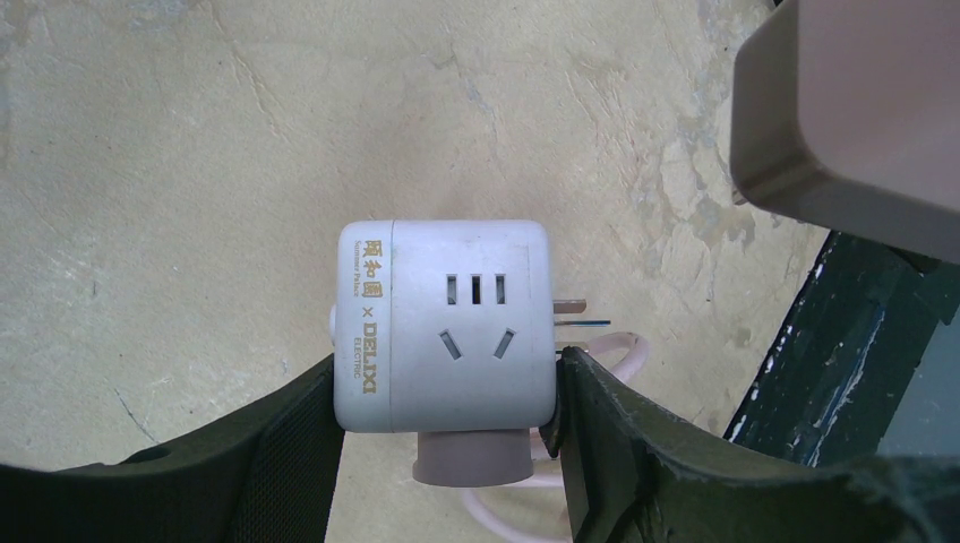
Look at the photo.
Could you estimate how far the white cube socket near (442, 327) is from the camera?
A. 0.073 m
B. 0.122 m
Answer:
B
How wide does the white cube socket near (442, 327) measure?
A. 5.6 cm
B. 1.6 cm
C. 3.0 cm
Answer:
A
